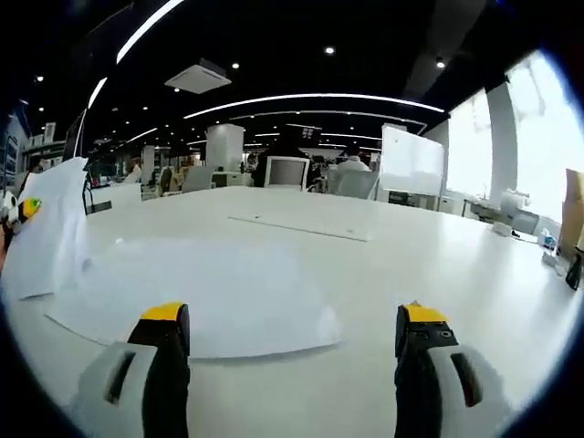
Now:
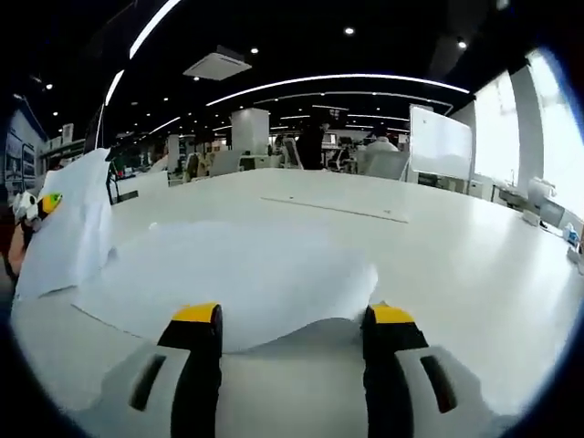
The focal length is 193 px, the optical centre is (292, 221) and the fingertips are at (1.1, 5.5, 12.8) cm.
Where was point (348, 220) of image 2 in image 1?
[311, 240]
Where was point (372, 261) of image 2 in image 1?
[333, 281]
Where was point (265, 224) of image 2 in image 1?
[230, 243]
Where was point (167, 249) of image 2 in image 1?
[138, 263]
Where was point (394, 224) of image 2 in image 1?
[357, 243]
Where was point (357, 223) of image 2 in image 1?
[320, 242]
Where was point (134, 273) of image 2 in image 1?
[108, 284]
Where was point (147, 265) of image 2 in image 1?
[120, 278]
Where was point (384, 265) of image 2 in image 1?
[345, 284]
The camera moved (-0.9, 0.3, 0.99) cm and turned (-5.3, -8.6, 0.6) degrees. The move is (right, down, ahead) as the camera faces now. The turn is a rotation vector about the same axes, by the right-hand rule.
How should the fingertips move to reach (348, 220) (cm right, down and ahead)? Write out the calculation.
Same point in image 1: (311, 240)
Lens distortion: small
Corrected for the turn = (311, 240) rotated by (5.3, 8.6, -0.6) degrees = (341, 222)
Parallax in x = 341 − 348 = -7 px, too small to triangulate
Depth ≈ 29.5 cm
Right of the camera ≈ 8.8 cm
Down from the camera ≈ -0.3 cm
Offset = (right, down, depth) − fingertips = (8.8, -0.3, 29.5) − (1.1, 5.5, 12.8) = (7.7, -5.8, 16.7) cm
Between the fingers? no
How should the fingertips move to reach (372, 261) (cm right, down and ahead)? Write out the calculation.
Same point in image 1: (333, 281)
Lens distortion: small
Corrected for the turn = (333, 281) rotated by (5.3, 8.6, -0.6) degrees = (364, 263)
Parallax in x = 364 − 372 = -8 px, too small to triangulate
Depth ≈ 18.2 cm
Right of the camera ≈ 8.2 cm
Down from the camera ≈ 4.0 cm
Offset = (right, down, depth) − fingertips = (8.2, 4.0, 18.2) − (1.1, 5.5, 12.8) = (7.1, -1.5, 5.4) cm
Between the fingers? no
